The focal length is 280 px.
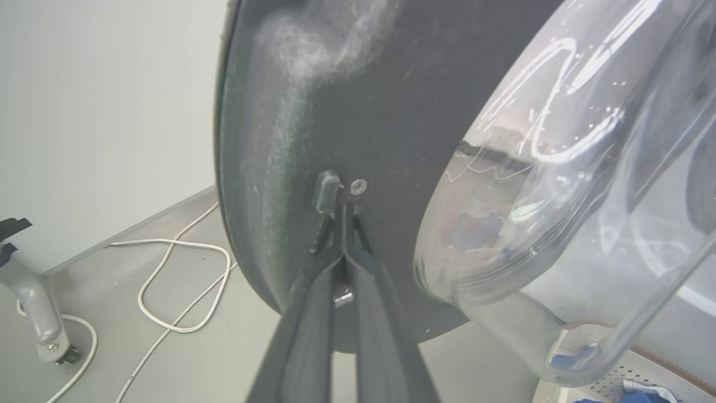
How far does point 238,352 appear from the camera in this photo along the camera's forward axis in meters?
0.547

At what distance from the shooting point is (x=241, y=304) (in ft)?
2.055

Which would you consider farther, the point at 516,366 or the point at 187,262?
the point at 187,262

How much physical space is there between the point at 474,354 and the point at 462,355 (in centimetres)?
2.7

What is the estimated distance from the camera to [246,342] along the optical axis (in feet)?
1.851

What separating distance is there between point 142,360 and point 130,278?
23.2 cm

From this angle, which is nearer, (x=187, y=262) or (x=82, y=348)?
(x=82, y=348)

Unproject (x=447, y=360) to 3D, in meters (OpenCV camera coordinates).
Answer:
(0.184, 0.335, 0.539)

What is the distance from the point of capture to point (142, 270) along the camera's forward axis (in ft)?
2.240

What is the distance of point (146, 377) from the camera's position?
1.634ft

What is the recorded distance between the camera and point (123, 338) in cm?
55.0

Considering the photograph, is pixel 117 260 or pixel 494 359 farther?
pixel 117 260

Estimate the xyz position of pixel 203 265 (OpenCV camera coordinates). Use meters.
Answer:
(-0.392, 0.187, 0.700)

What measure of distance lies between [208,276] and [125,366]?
0.227 m

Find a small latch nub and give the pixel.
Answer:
(327, 193)

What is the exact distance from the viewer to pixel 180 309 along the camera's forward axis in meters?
0.605

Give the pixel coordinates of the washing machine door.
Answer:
(358, 112)

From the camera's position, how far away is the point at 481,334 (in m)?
0.578

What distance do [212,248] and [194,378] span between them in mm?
322
